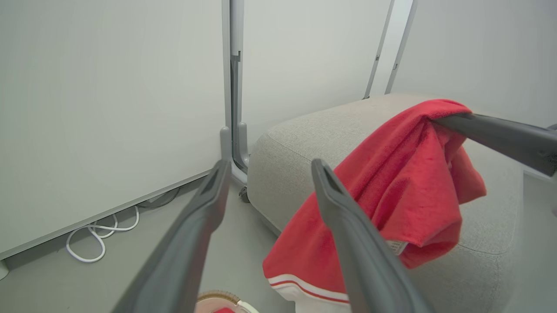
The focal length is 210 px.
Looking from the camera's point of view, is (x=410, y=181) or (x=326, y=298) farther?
(x=326, y=298)

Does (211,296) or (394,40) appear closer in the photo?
(211,296)

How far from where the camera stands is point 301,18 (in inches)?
32.12

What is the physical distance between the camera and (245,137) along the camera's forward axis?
34.60 inches

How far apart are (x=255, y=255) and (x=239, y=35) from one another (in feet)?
2.242

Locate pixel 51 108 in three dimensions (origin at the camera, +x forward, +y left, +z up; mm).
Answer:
(433, 494, 93)

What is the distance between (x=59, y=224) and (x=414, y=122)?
80.1 centimetres

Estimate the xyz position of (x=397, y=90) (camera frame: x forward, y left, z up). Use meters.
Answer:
(1.355, -0.770, 0.390)

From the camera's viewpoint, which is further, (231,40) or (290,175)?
(231,40)

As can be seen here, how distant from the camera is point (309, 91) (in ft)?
3.423

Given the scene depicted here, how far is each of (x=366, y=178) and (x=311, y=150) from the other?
0.297 meters

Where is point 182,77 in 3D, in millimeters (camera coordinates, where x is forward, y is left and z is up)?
(607, 279, 213)

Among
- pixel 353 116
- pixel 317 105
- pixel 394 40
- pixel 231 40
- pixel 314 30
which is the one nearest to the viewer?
pixel 353 116

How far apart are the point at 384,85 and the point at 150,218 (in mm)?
1508

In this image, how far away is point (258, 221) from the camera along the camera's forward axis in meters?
0.721

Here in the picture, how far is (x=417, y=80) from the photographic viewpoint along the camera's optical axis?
1.241m

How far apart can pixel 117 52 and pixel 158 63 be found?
9.2 centimetres

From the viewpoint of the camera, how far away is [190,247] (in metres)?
0.063

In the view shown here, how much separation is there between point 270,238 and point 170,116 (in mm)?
483

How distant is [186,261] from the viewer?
0.060 metres

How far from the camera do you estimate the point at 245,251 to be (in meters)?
0.620

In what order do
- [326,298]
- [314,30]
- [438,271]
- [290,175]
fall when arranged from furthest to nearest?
[314,30] > [290,175] > [438,271] > [326,298]

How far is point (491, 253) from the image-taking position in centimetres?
27.4
